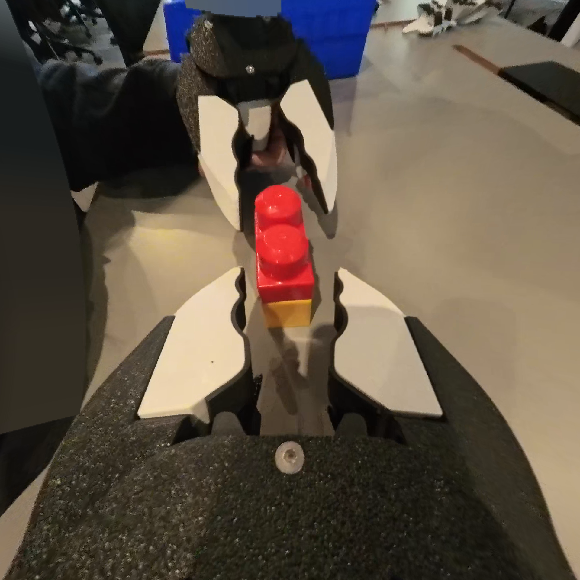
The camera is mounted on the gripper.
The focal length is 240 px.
Work out how far point (355, 282) is from the camera's viewpoint. In inches, please. Spell it out.

Four inches

Work out how far point (147, 146) is from the camera's viewpoint. In inches, please. Spell it out.

Ten inches

Work out how far point (490, 136) is from the camera's viewpoint. In inches, please. Spell it out.

Twelve inches

Work out how far point (512, 68) is from the camera's viewpoint. In inches, please. Spell it out.

Fifteen inches

Work out how far point (25, 3) is from the camera's viewpoint. In inches, please. Spell it out.

Seventy-nine inches

Work out how far point (432, 272) is from the camera's viewpoint. In inches, please. Spell it out.

Eight inches

What's the length of the vector from point (355, 282) to point (126, 404), in inches? Spell it out.

Four inches

How far is point (490, 136) to point (147, 146), in inches? Spell it out.

Sixteen inches

